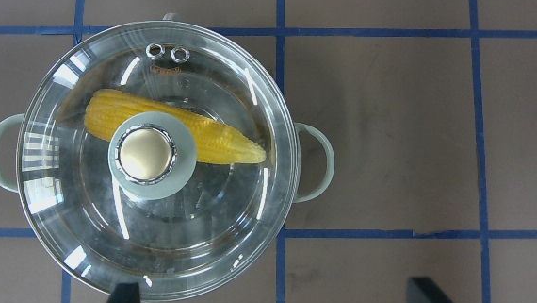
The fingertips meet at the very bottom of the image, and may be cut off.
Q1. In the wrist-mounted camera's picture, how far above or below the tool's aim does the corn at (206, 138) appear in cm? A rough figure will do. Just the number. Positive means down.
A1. -2

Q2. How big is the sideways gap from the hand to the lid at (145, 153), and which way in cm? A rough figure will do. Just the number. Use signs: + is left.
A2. 8

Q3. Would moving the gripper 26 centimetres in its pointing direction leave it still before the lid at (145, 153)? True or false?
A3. False.

